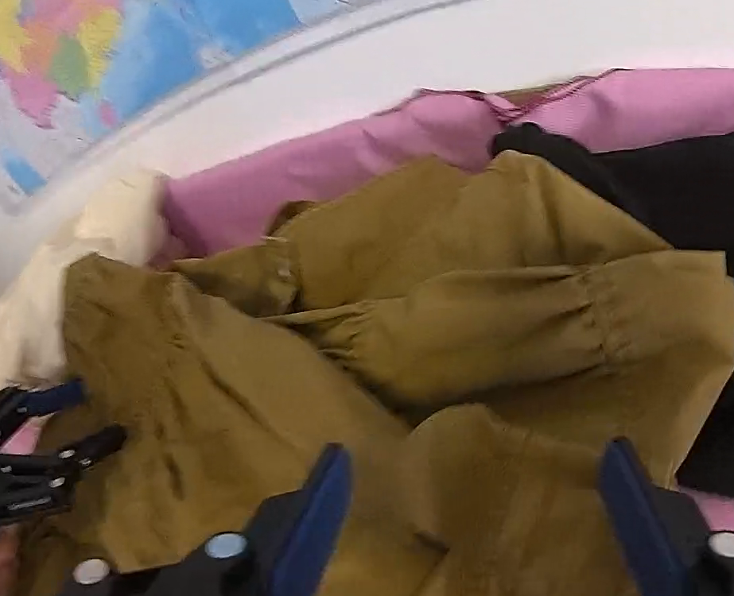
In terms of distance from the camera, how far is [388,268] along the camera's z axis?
10.71 inches

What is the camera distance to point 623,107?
9.88 inches

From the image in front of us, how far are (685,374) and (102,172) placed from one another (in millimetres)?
624

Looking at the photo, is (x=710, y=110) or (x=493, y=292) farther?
(x=710, y=110)

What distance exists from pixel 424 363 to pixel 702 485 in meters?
0.12

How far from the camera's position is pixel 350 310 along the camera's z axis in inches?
8.83

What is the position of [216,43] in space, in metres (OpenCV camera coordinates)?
(-0.130, -0.202, 0.344)

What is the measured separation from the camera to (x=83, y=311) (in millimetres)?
315

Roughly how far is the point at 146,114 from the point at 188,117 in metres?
0.06

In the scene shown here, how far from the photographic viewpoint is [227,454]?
221 millimetres

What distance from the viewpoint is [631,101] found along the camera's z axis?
0.813ft

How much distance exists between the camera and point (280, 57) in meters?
0.34

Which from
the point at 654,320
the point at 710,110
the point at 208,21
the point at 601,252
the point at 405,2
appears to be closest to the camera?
the point at 654,320

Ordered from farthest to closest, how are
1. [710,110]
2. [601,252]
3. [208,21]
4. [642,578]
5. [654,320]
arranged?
[208,21] → [710,110] → [601,252] → [654,320] → [642,578]

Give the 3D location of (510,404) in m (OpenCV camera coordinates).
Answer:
(0.052, 0.039, 0.171)

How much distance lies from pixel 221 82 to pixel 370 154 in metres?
0.15

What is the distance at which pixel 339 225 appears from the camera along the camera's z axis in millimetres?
299

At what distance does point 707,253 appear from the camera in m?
0.14

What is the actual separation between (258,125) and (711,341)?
379 millimetres

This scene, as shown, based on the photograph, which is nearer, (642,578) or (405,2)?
(642,578)

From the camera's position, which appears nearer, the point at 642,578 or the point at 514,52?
the point at 642,578

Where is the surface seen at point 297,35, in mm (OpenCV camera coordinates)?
(-60, -190, 320)

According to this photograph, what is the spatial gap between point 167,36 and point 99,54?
0.339 ft
